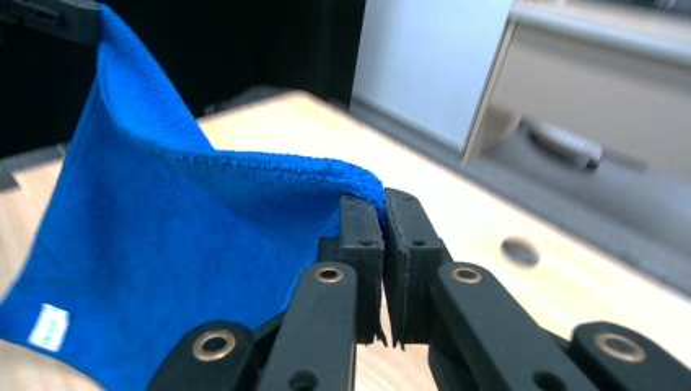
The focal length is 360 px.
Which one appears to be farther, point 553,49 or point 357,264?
point 553,49

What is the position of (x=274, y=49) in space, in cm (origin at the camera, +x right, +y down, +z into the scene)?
(-31.1, -64.5, 156.6)

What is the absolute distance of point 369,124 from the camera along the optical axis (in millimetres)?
1868

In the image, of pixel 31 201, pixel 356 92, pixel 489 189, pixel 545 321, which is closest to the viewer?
pixel 545 321

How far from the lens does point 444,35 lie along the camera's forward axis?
152.4cm

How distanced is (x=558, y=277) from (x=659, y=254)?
1306mm

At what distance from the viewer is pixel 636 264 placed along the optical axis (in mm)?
1290

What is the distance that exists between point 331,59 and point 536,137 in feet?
4.05

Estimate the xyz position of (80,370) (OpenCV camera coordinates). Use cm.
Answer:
(-22.4, 14.9, 29.8)

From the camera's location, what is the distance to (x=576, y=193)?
1.60 m

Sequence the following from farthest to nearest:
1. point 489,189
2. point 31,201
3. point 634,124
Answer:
1. point 489,189
2. point 634,124
3. point 31,201

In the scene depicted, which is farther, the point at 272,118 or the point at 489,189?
the point at 489,189

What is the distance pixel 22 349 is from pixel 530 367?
421 mm

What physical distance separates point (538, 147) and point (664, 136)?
28.48 inches

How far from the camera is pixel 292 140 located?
24.68 inches

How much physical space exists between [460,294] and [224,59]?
1.54 m

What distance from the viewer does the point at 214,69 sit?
1.40m

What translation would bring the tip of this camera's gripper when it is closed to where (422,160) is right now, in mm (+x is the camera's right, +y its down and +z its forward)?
(127, -67, 504)

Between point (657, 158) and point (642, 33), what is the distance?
424 millimetres

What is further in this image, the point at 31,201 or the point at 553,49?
the point at 553,49

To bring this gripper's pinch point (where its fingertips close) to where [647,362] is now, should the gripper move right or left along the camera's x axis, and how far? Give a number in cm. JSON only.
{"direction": "right", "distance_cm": 3.4}

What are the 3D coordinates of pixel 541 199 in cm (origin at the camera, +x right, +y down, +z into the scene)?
(86.3, 2.0, 154.3)

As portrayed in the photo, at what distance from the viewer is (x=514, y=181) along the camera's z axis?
162.9cm

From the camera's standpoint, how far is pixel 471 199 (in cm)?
54.4

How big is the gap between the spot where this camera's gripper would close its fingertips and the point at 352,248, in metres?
0.04

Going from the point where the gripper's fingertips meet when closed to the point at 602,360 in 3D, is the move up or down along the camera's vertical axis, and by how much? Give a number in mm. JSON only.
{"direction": "down", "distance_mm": 17}

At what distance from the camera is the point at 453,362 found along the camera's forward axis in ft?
0.21
